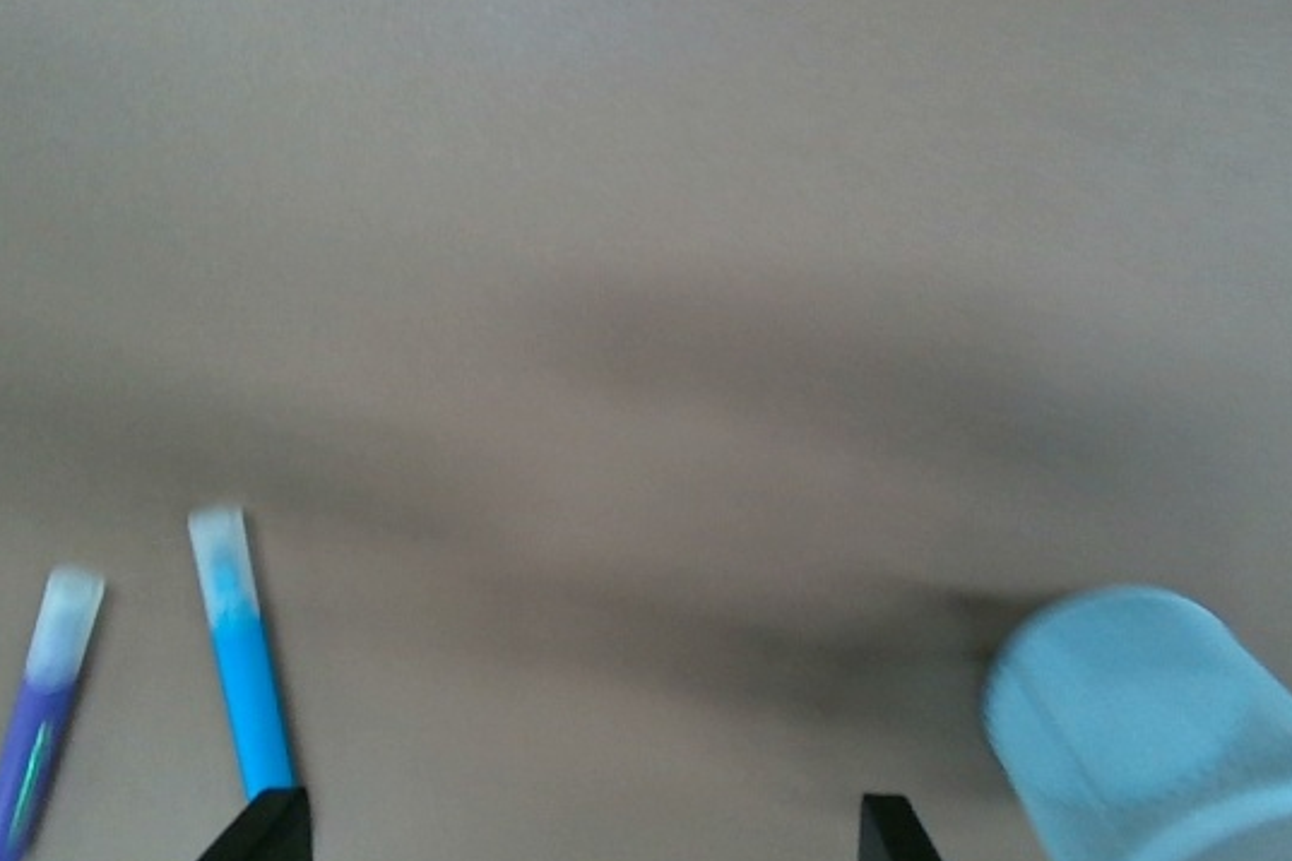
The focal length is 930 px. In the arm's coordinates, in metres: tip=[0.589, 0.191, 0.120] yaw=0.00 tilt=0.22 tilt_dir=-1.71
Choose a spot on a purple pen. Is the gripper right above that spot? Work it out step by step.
Purple pen: at (70, 600)
Going straight down, the gripper lands at: (630, 539)
Offset right in the image ≈ -0.175 m
Offset up in the image ≈ -0.018 m
Image right, in the arm's axes = (cos(yaw), sin(yaw)) = (cos(0.00), sin(0.00)) = (1.000, 0.000)
Image up, in the arm's axes = (-sin(yaw), cos(yaw)) = (0.000, 1.000)
Move = offset right × image right + offset up × image up = -0.175 × (1.000, 0.000) + (-0.018) × (0.000, 1.000) = (-0.175, -0.018) m
Goal = tip + move = (0.589, 0.191) + (-0.175, -0.018) = (0.414, 0.173) m
Length of the move = √((-0.175)² + (-0.018)²) = 0.176 m
Lined up (within 0.02 m)? 0.176 ≥ 0.02, so no
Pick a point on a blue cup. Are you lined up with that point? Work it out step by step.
Blue cup: at (1211, 828)
Going straight down, the gripper lands at: (630, 539)
Offset right in the image ≈ 0.131 m
Offset up in the image ≈ -0.030 m
Image right, in the arm's axes = (cos(yaw), sin(yaw)) = (cos(0.00), sin(0.00)) = (1.000, 0.000)
Image up, in the arm's axes = (-sin(yaw), cos(yaw)) = (0.000, 1.000)
Move = offset right × image right + offset up × image up = 0.131 × (1.000, 0.000) + (-0.030) × (0.000, 1.000) = (0.131, -0.030) m
Goal = tip + move = (0.589, 0.191) + (0.131, -0.030) = (0.720, 0.161) m
Length of the move = √(0.131² + (-0.030)²) = 0.134 m
Lined up (within 0.02 m)? 0.134 ≥ 0.02, so no
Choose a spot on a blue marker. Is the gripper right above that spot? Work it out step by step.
Blue marker: at (215, 527)
Going straight down, the gripper lands at: (630, 539)
Offset right in the image ≈ -0.126 m
Offset up in the image ≈ 0.005 m
Image right, in the arm's axes = (cos(yaw), sin(yaw)) = (cos(0.00), sin(0.00)) = (1.000, 0.000)
Image up, in the arm's axes = (-sin(yaw), cos(yaw)) = (0.000, 1.000)
Move = offset right × image right + offset up × image up = -0.126 × (1.000, 0.000) + 0.005 × (0.000, 1.000) = (-0.126, 0.005) m
Goal = tip + move = (0.589, 0.191) + (-0.126, 0.005) = (0.463, 0.196) m
Length of the move = √((-0.126)² + 0.005²) = 0.126 m
Lined up (within 0.02 m)? 0.126 ≥ 0.02, so no
